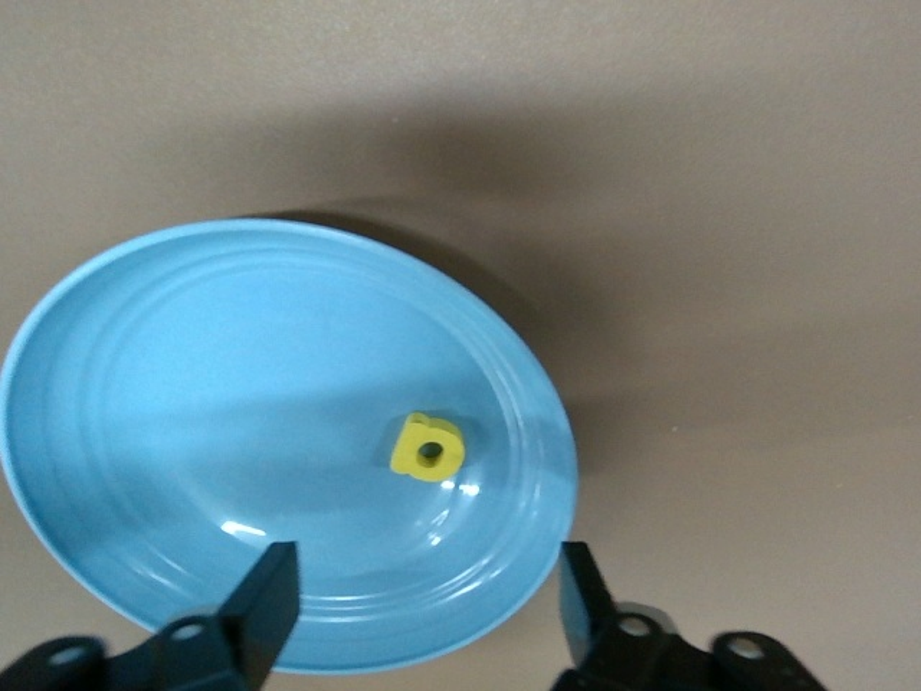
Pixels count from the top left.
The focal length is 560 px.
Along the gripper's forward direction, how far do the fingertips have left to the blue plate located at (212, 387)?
3.9 cm
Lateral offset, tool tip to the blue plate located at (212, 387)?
left by 8.0 cm
